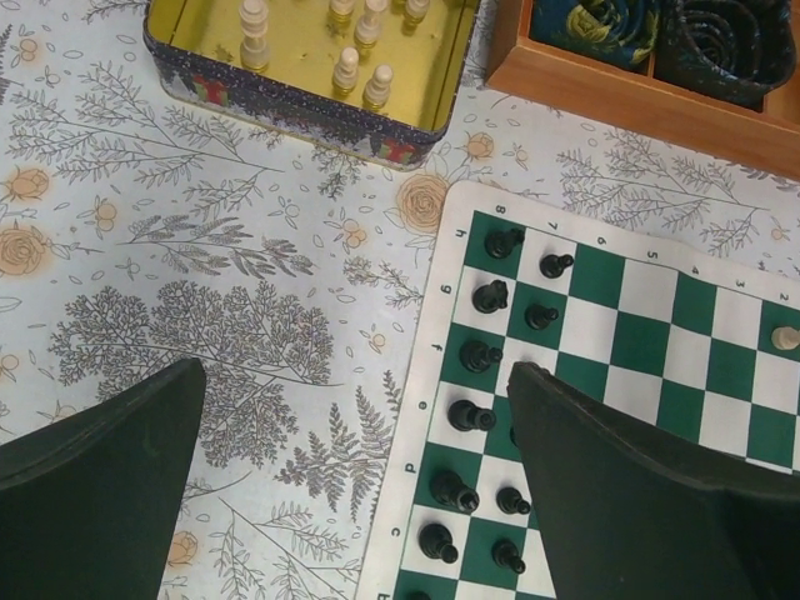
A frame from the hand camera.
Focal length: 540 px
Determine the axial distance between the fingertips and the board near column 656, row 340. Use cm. About 13.0 cm.
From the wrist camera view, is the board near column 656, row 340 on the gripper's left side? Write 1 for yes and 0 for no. 0
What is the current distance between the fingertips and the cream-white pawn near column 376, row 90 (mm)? About 234 mm.
